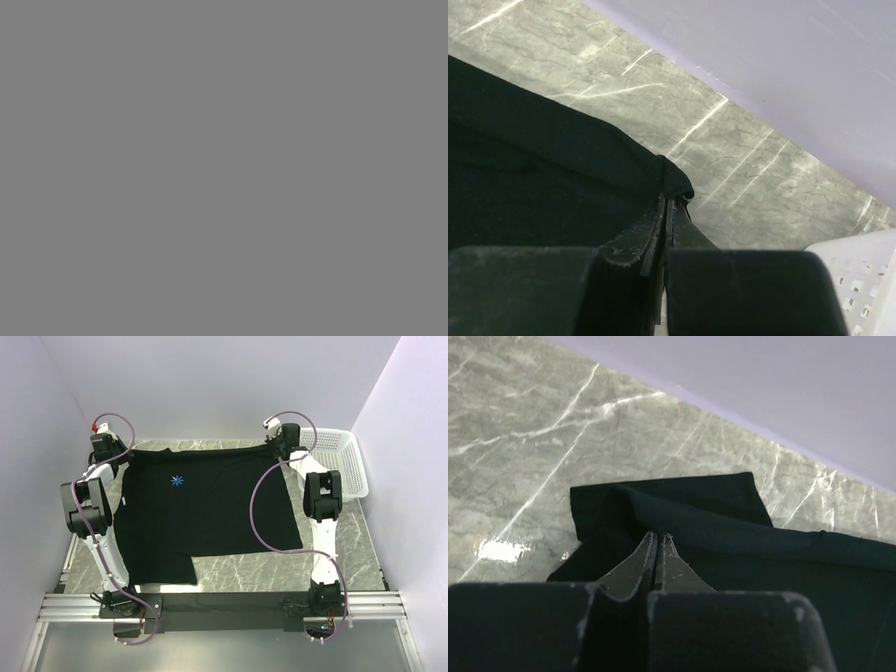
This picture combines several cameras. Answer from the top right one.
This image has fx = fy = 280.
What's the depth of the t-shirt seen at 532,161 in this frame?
Roughly 7 inches.
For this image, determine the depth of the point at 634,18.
The camera is 8 inches from the point at 634,18.
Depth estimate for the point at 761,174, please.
I'd say 9 inches.
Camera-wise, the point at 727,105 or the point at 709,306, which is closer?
The point at 709,306 is nearer.
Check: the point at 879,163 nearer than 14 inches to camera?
yes
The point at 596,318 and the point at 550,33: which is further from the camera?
The farther one is the point at 550,33.
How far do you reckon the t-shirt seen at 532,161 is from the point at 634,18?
The distance is about 5 inches.
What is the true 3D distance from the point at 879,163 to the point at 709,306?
roughly 9 inches
